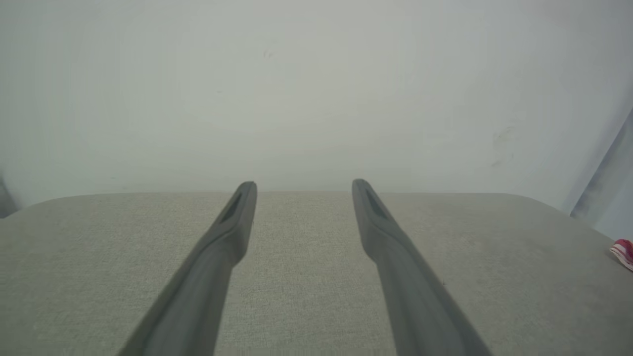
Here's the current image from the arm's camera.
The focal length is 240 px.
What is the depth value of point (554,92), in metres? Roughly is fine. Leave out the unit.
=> 0.71
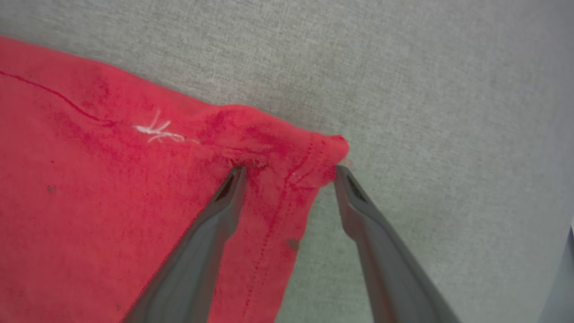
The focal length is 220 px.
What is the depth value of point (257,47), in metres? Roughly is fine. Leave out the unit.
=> 0.11
